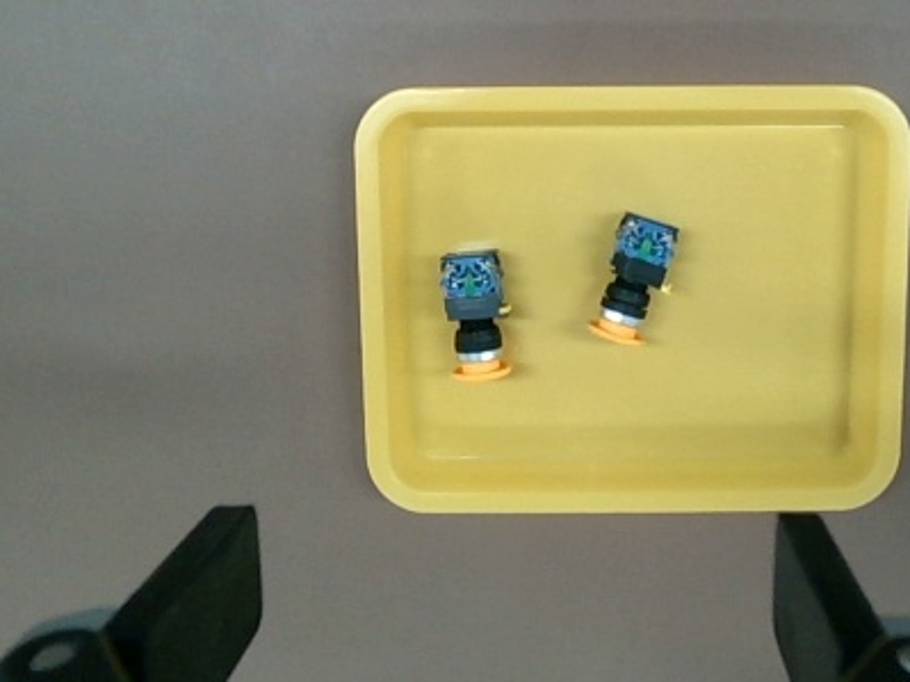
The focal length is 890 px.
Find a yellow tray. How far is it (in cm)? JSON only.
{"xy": [758, 402], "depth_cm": 57.6}
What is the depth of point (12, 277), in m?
0.57
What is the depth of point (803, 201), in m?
0.56
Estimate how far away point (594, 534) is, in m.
0.58
